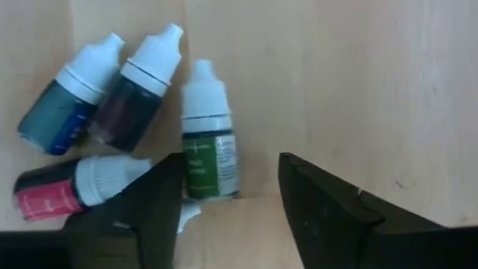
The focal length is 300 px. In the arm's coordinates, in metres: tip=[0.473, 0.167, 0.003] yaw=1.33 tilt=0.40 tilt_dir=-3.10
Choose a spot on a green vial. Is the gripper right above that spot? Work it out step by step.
Green vial: pixel (209, 154)
Going straight down, the gripper lands at: (237, 168)
Gap right in the image ≈ -0.009 m
Gap up in the image ≈ 0.006 m
Image right, in the arm's axes = (cos(yaw), sin(yaw)) = (cos(1.33), sin(1.33)) = (0.238, 0.971)
Image up, in the arm's axes = (-sin(yaw), cos(yaw)) = (-0.971, 0.238)
Move = gap right * image right + gap up * image up = -0.009 * (0.238, 0.971) + 0.006 * (-0.971, 0.238) = (-0.008, -0.007) m
Target = tip + move = (0.473, 0.167) + (-0.008, -0.007) = (0.465, 0.160) m
Distance to move = sqrt((-0.008)^2 + (-0.007)^2) = 0.011 m
Lined up (within 0.02 m)? 0.011 < 0.02, so yes
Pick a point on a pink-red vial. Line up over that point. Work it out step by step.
Pink-red vial: pixel (65, 188)
Going straight down, the gripper lands at: (237, 168)
Gap right in the image ≈ -0.058 m
Gap up in the image ≈ -0.006 m
Image right, in the arm's axes = (cos(yaw), sin(yaw)) = (cos(1.33), sin(1.33)) = (0.238, 0.971)
Image up, in the arm's axes = (-sin(yaw), cos(yaw)) = (-0.971, 0.238)
Move = gap right * image right + gap up * image up = -0.058 * (0.238, 0.971) + (-0.006) * (-0.971, 0.238) = (-0.008, -0.058) m
Target = tip + move = (0.473, 0.167) + (-0.008, -0.058) = (0.465, 0.109) m
Distance to move = sqrt((-0.008)^2 + (-0.058)^2) = 0.059 m
Already lined up (within 0.02 m)? 0.059 >= 0.02, so no
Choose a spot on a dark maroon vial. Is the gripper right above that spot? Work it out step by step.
Dark maroon vial: pixel (135, 100)
Going straight down, the gripper lands at: (237, 168)
Gap right in the image ≈ -0.034 m
Gap up in the image ≈ 0.024 m
Image right, in the arm's axes = (cos(yaw), sin(yaw)) = (cos(1.33), sin(1.33)) = (0.238, 0.971)
Image up, in the arm's axes = (-sin(yaw), cos(yaw)) = (-0.971, 0.238)
Move = gap right * image right + gap up * image up = -0.034 * (0.238, 0.971) + 0.024 * (-0.971, 0.238) = (-0.031, -0.027) m
Target = tip + move = (0.473, 0.167) + (-0.031, -0.027) = (0.442, 0.140) m
Distance to move = sqrt((-0.031)^2 + (-0.027)^2) = 0.041 m
Lined up (within 0.02 m)? 0.041 >= 0.02, so no
